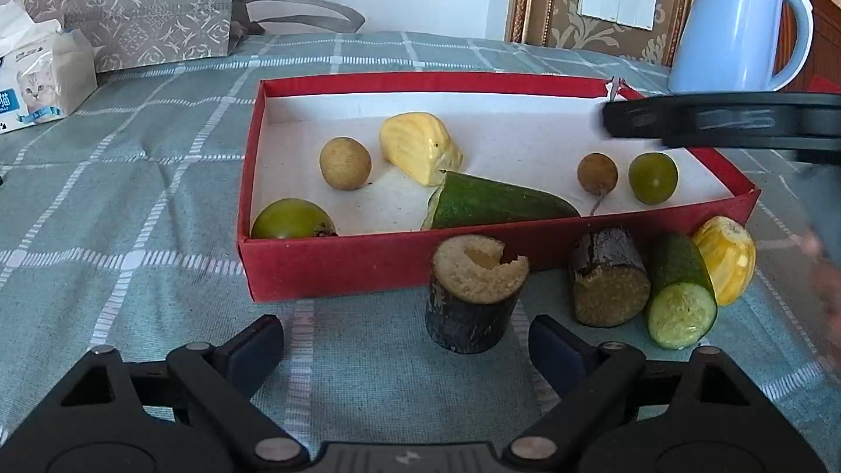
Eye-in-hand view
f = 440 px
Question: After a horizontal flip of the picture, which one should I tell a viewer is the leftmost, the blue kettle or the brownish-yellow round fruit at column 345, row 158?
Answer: The blue kettle.

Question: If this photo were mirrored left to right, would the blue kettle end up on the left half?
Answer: Yes.

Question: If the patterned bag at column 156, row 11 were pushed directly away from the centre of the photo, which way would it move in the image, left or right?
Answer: Left.

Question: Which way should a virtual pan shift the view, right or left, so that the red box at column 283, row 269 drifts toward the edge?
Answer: Right.

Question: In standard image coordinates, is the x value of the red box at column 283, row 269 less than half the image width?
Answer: Yes.

